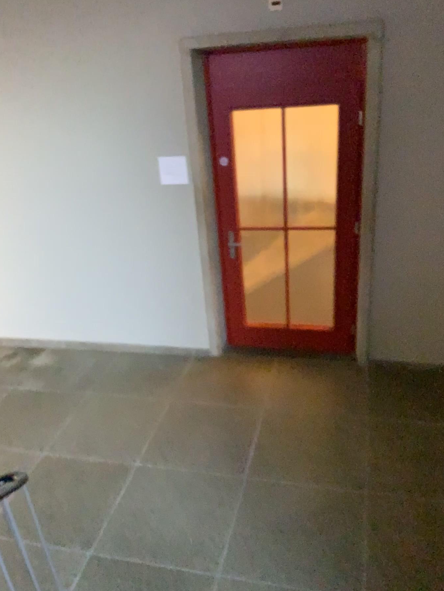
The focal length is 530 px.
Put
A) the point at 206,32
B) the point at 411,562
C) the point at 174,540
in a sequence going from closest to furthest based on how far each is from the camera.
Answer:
the point at 411,562
the point at 174,540
the point at 206,32

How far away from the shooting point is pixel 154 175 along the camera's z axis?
157 inches

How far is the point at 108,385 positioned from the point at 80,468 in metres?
0.97

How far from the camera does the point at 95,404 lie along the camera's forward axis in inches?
163

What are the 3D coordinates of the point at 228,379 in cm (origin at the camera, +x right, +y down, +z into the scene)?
(6, 68, 430)

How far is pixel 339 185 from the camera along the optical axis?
3842 millimetres

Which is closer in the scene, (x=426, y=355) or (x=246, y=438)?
(x=246, y=438)

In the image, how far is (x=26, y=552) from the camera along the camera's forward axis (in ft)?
8.75

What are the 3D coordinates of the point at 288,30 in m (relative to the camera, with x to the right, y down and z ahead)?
(0.42, -1.68, 3.36)

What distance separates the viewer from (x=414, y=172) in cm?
353

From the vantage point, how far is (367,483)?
3195 mm

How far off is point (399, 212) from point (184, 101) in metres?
1.68

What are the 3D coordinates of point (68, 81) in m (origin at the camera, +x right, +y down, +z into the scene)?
(-1.10, -1.54, 3.84)

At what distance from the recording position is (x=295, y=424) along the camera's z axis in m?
3.73

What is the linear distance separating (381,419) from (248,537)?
134cm

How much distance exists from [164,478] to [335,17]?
3.05 m

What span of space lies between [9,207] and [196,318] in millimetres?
1814

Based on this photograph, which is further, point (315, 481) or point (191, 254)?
point (191, 254)

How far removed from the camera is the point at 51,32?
3709 mm

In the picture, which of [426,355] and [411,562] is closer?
[411,562]

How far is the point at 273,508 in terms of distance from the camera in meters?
3.08

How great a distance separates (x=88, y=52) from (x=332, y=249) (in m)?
2.25

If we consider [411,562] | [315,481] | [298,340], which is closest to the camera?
[411,562]
